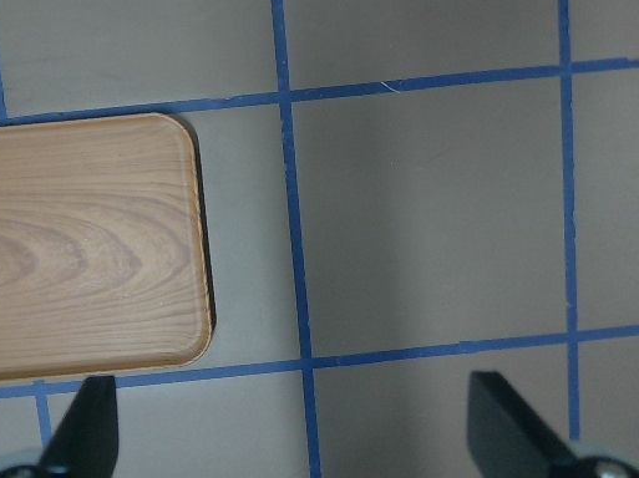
Looking down the gripper's axis, how far ahead of the tips is the tray at (23,250)? Tell me briefly.
=> Roughly 0.344m.
How far do the fingertips need to slide left or right to match up with the tray at (23,250)? Tell me briefly.
=> Something like 0.209m left.
